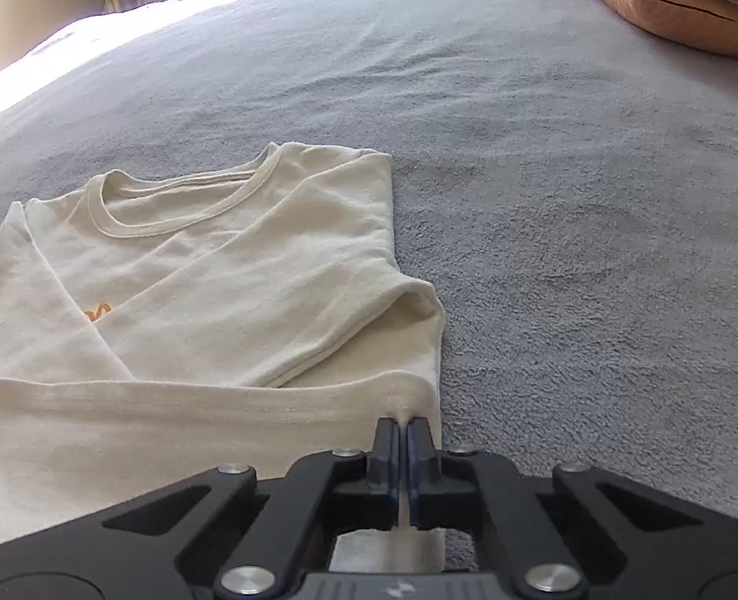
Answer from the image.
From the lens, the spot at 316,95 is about 46cm away.
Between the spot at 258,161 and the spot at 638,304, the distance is 27cm.
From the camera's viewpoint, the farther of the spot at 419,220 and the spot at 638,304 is the spot at 419,220.
